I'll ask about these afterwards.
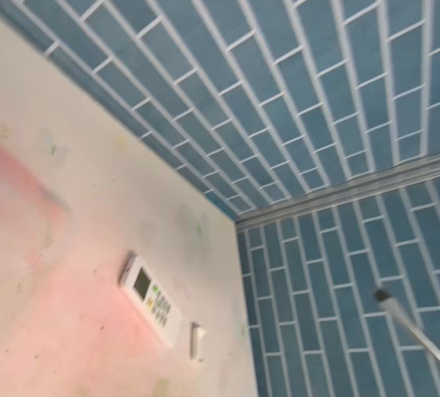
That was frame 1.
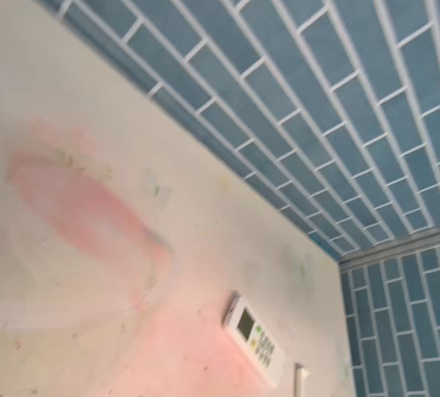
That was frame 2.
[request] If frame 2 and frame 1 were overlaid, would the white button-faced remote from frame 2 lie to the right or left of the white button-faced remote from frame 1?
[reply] Right
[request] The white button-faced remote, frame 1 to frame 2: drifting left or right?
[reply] Right
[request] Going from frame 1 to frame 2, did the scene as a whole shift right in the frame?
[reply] Yes
